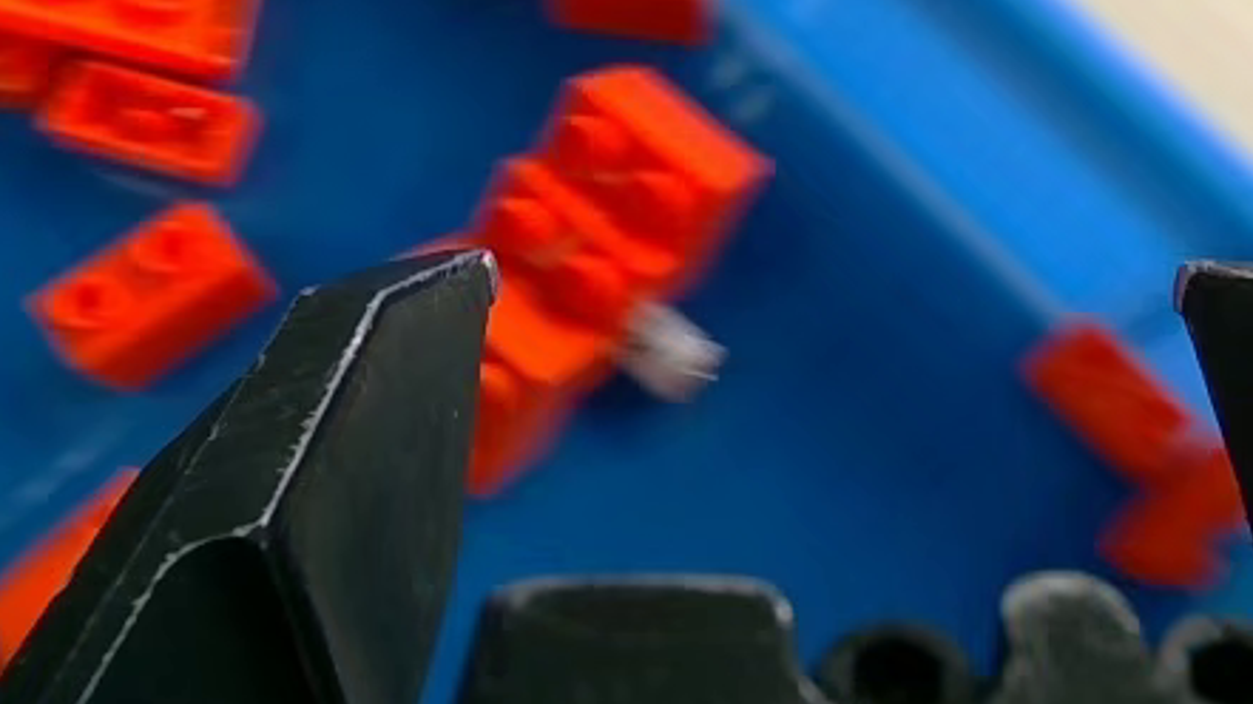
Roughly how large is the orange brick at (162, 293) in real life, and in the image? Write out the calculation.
True size ≈ 3.1 cm
Edges: (63, 357), (238, 245)
Size in pixels = √((238 − 63)² + (357 − 245)²) = 208 px
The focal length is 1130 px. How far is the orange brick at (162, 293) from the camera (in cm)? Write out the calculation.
Distance = focal length × true size / size in pixels = 1130 × 3.1 / 208 = 16.8 cm
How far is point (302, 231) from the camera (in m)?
0.204
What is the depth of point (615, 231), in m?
0.182
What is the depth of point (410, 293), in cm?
8.1
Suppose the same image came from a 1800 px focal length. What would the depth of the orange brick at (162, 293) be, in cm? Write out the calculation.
Distance = focal length × true size / size in pixels = 1800 × 3.1 / 208 = 26.8 cm
